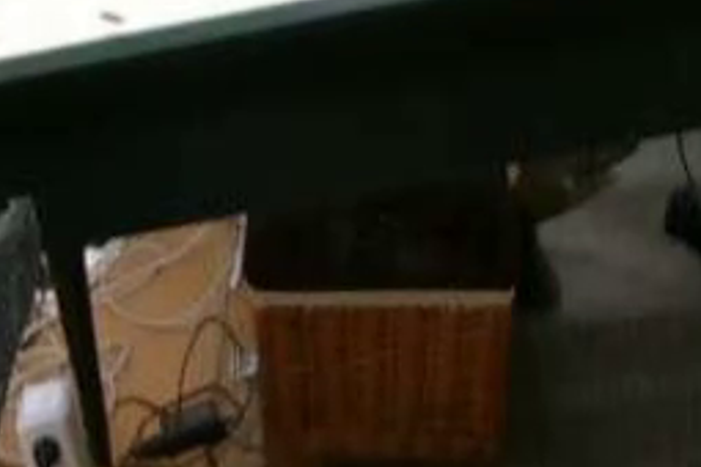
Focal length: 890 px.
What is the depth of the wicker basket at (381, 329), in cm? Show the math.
Actual size ≈ 29.3 cm
Edge pixels: (258, 336), (510, 322)
Size in the image = √((510 − 258)² + (336 − 322)²) = 252 px
Distance = focal length × actual size ÷ size in the image = 890 × 29.3 ÷ 252 = 103.5 cm
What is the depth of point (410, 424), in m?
1.09
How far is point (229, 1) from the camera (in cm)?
21.8
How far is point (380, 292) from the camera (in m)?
1.01
